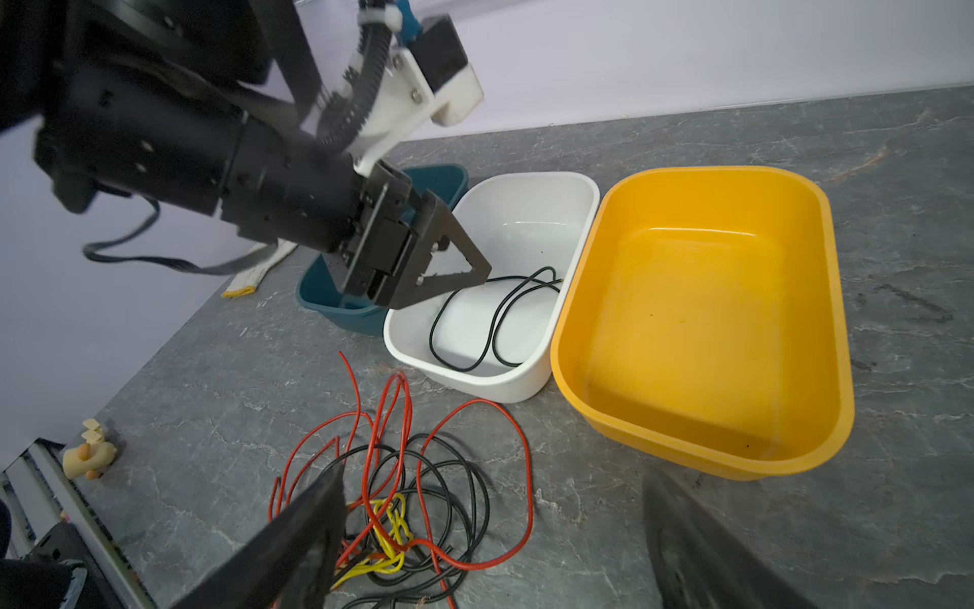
If this photo were cropped to just its left half, would most of the yellow bin @ (x=701, y=347) survive the crop?
no

Suppose the picture is shown in a mirror. Does the yellow bin @ (x=701, y=347) then appear on the left?
yes

